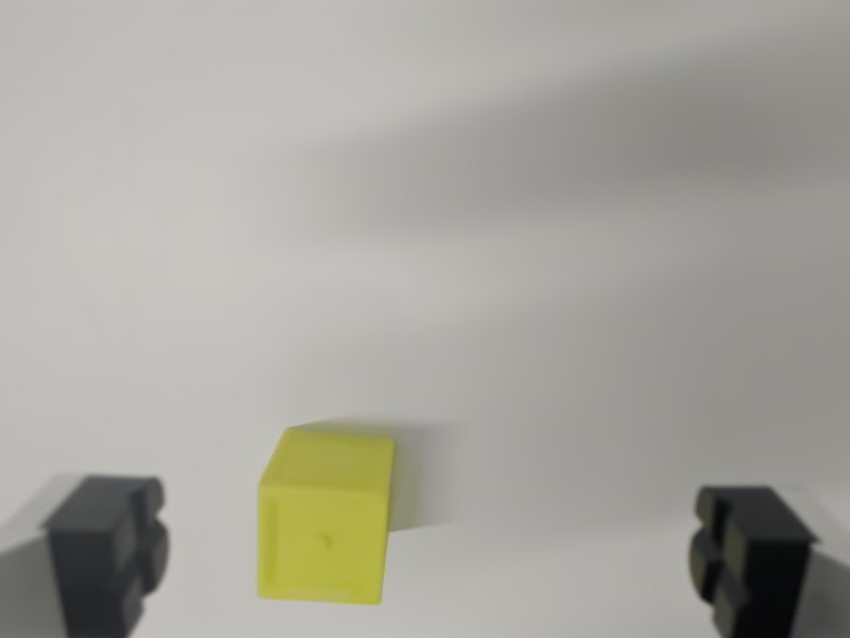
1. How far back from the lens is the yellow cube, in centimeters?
27.5 centimetres.
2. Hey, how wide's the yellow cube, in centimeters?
5.3 centimetres.
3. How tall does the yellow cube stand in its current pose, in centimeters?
5.5 centimetres.
